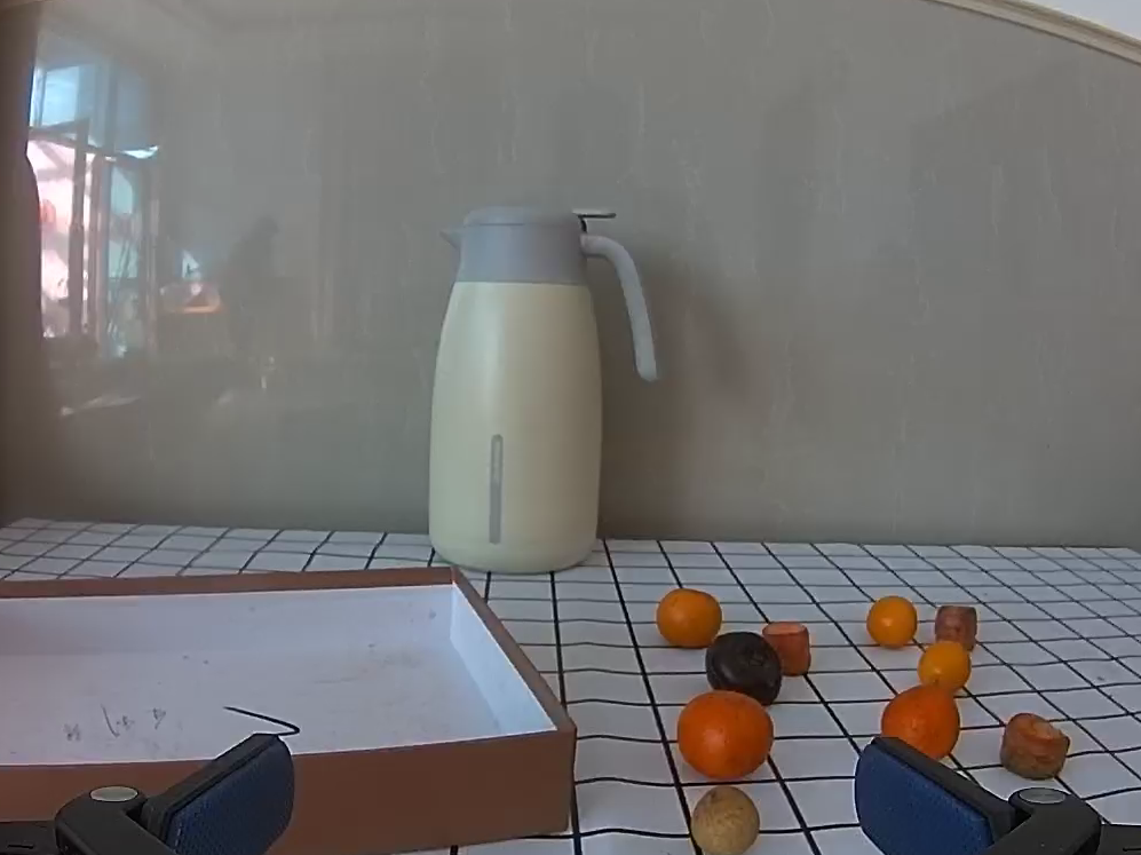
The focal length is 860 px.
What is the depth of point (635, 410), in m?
0.76
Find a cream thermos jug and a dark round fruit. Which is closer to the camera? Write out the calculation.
Cream thermos jug: pixel (517, 394), depth ≈ 61.1 cm
Dark round fruit: pixel (739, 663), depth ≈ 43.8 cm
Compare the depths: 43.8 < 61.1
Closer to the camera: dark round fruit
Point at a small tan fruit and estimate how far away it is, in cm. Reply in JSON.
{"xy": [727, 828], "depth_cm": 30.3}
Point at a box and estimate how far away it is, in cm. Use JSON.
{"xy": [15, 698], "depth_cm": 37.3}
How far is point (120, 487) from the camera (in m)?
0.75
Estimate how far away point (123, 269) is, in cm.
70.4
